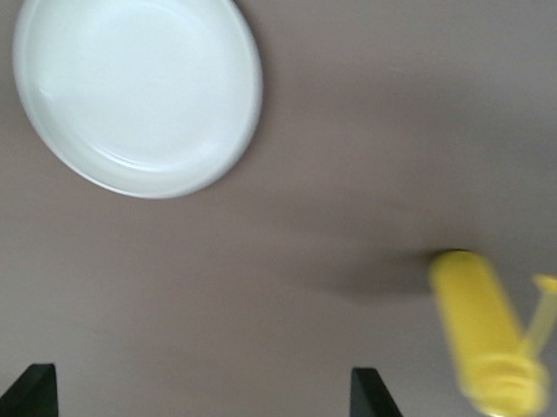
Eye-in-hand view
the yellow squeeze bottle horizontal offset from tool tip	0.177 m right
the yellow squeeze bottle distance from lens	0.314 m
